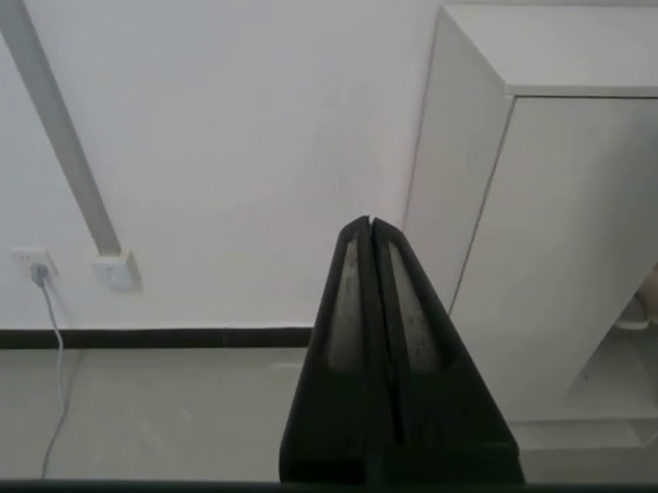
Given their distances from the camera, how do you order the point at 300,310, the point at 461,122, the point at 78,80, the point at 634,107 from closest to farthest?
the point at 634,107 < the point at 461,122 < the point at 78,80 < the point at 300,310

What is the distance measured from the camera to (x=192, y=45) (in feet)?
2.320

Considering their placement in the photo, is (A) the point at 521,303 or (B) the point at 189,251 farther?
(B) the point at 189,251

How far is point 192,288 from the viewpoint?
3.475ft

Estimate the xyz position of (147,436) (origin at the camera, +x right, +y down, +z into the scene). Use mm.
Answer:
(-420, 439, 1033)

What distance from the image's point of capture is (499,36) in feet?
1.826

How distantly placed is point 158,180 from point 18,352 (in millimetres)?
701

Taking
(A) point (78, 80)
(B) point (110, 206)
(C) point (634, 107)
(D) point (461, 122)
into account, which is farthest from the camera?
(B) point (110, 206)

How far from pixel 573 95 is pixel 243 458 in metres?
0.946

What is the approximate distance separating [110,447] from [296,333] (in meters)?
0.496

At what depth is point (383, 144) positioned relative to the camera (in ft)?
2.713

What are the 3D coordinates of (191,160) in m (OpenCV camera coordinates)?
(-0.256, -0.158, 0.837)

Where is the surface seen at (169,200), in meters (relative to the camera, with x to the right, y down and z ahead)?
(-0.316, -0.091, 0.893)

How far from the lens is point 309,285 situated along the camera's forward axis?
106.4 cm

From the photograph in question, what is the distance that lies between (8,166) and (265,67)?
1.700 feet

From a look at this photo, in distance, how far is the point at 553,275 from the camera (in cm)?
62.7

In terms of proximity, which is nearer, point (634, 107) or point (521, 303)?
point (634, 107)

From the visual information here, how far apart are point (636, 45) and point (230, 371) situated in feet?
3.393

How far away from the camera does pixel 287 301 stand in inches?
43.33

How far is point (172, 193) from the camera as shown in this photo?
2.899ft

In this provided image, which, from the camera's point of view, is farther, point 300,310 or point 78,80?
point 300,310

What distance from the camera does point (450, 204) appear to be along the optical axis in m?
0.645

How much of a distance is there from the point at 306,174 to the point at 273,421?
23.30 inches
